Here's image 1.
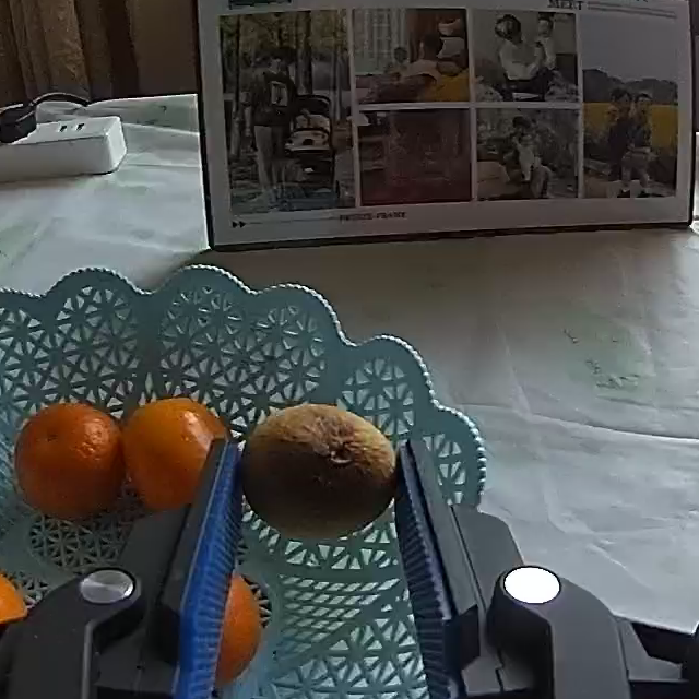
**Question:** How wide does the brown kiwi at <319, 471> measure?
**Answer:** roughly 1.1 in

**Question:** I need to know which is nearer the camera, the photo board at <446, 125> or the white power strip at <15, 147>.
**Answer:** the photo board

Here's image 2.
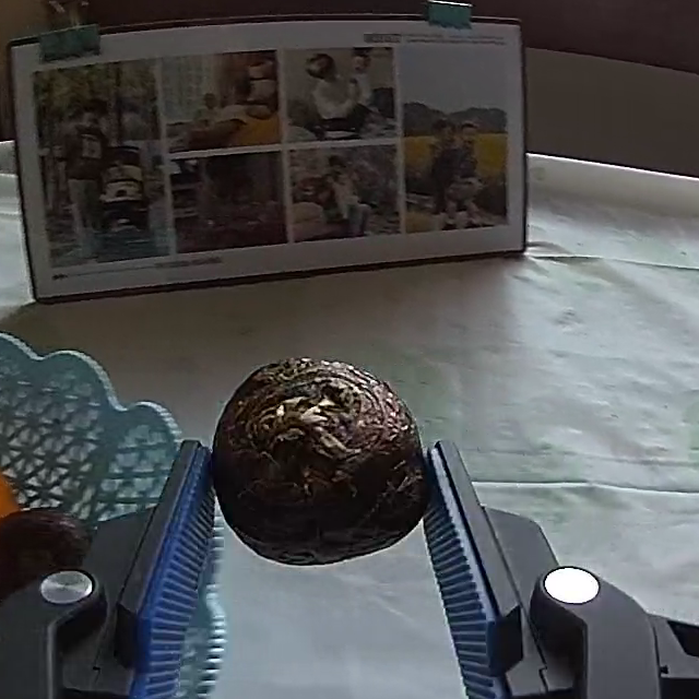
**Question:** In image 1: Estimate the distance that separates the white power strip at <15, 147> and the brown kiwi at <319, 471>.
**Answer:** roughly 16.7 in

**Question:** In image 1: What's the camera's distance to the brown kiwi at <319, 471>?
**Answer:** roughly 4.3 in

